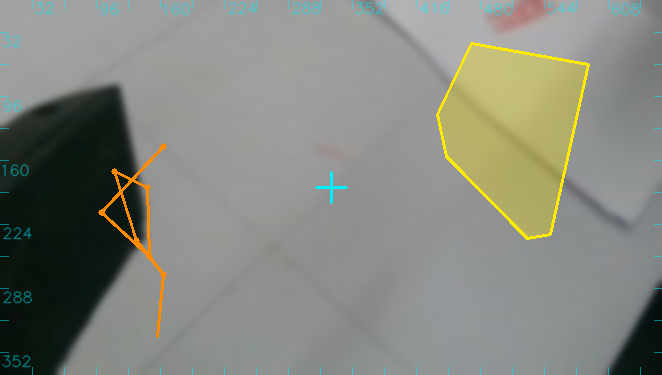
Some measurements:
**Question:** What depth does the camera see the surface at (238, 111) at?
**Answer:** About 22.2 cm from the camera.

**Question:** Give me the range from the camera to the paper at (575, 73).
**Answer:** Close to 24.2 cm.

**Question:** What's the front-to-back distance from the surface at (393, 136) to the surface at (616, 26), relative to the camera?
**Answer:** 3.6 cm farther.

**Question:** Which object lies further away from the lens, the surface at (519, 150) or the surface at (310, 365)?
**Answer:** I think the surface at (519, 150).

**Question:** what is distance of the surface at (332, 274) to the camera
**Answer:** I'd say 19.5 cm.

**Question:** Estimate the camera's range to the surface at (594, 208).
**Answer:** The camera is 21.4 cm from the surface at (594, 208).

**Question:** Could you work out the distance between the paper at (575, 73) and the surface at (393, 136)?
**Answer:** My estimate is 8.7 cm.

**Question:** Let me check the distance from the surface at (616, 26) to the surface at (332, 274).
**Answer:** 17.6 cm or so.

